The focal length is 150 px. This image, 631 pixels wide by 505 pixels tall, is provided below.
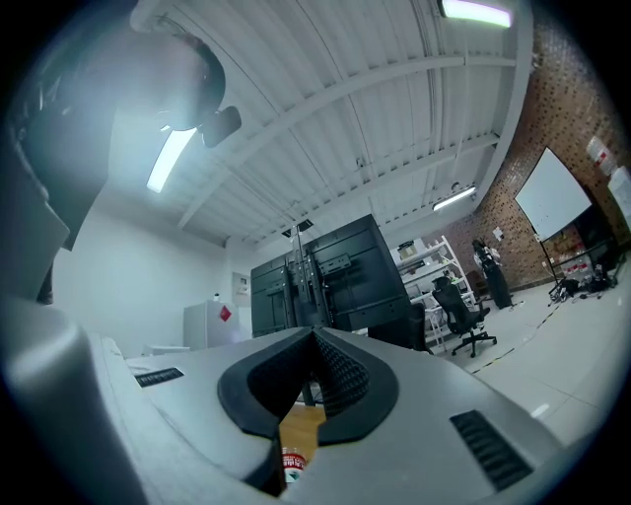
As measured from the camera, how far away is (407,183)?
2.620 m

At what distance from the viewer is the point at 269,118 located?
131.8cm

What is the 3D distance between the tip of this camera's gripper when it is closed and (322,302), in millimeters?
780

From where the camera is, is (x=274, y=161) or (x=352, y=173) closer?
(x=274, y=161)

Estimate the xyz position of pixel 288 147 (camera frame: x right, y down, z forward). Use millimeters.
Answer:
(-346, -1349, 1687)

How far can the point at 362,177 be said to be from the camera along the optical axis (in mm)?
2341

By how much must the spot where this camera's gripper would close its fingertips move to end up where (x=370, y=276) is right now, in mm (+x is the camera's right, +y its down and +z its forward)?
(354, 107, 790)

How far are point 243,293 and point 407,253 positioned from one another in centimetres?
361.1

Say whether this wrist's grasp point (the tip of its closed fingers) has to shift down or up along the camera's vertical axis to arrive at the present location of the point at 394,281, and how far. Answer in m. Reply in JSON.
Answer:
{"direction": "down", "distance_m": 0.129}

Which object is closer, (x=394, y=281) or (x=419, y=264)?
(x=394, y=281)

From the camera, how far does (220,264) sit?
8.376 feet

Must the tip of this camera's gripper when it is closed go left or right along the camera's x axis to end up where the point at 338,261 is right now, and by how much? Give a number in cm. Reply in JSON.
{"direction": "right", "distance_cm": 15.7}

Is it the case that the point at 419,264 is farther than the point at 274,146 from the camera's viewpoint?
Yes

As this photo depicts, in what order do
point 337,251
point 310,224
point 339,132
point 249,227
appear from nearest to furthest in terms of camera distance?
point 337,251, point 310,224, point 339,132, point 249,227

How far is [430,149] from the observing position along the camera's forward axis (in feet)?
6.342

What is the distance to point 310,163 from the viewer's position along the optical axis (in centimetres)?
195.6

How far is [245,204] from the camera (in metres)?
2.336

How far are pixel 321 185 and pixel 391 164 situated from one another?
4.213ft

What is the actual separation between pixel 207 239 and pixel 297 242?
242.7 centimetres

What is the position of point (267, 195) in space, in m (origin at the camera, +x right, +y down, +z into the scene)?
(-0.779, -0.913, 2.299)

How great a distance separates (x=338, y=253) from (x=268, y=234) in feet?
8.102

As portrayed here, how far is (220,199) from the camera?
2.096 metres

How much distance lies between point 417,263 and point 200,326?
482.3cm

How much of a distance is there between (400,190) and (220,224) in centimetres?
372.1

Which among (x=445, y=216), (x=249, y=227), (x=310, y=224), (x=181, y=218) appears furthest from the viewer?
(x=445, y=216)

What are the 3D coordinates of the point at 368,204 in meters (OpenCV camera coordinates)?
(1.135, -0.996, 2.997)

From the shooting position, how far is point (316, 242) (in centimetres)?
119.6
